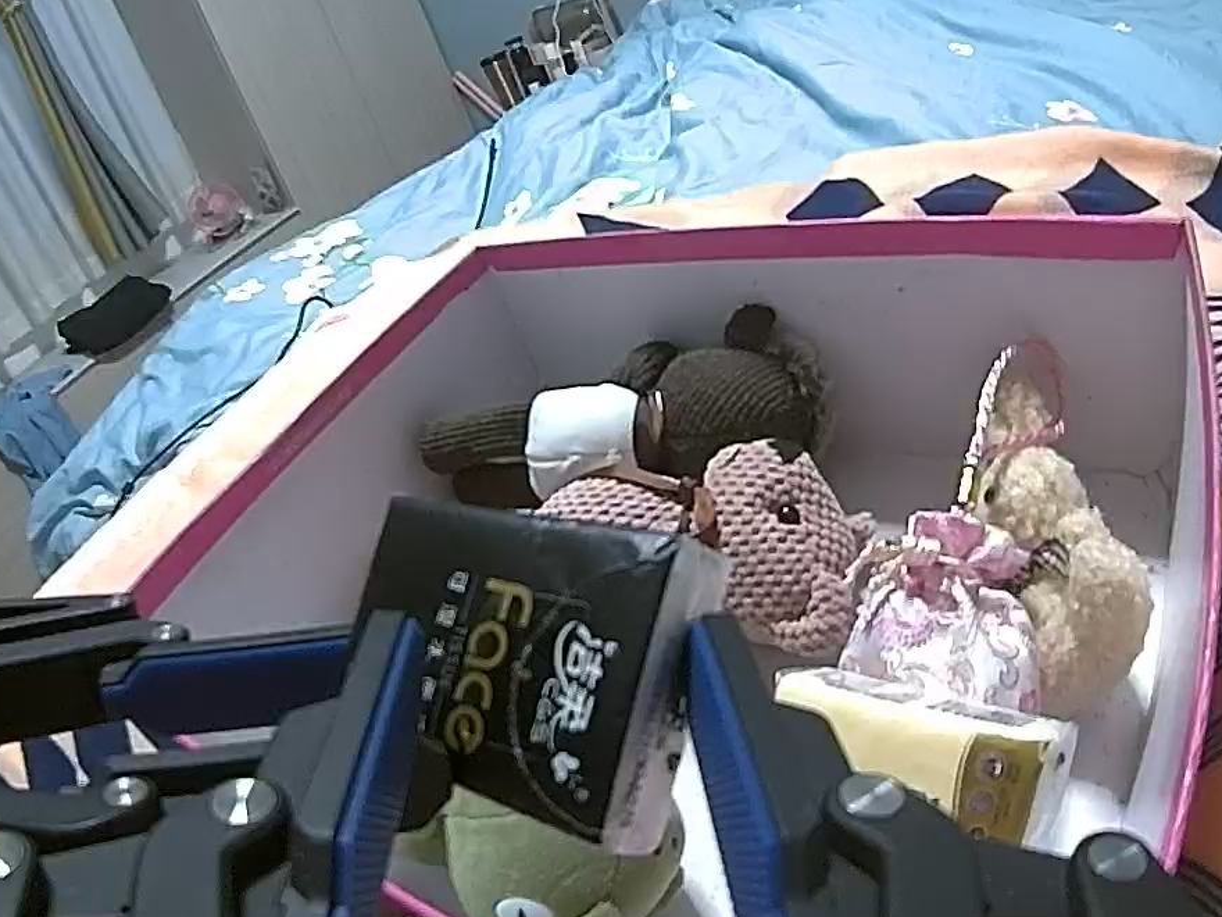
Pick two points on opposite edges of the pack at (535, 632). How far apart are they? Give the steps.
Real size ≈ 4.5 cm
Opposite edges: (508, 806), (553, 519)
Size in the image = sqrt((553 - 508)^2 + (806 - 519)^2) = 291 px
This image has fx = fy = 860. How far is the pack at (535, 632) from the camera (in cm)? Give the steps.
Depth = focal length * real size / size in the image = 860 * 4.5 / 291 = 13.3 cm
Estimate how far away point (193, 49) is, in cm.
225.8
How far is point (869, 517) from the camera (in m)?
0.284
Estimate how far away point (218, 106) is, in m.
2.366
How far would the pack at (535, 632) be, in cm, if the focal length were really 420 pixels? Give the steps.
Depth = focal length * real size / size in the image = 420 * 4.5 / 291 = 6.5 cm
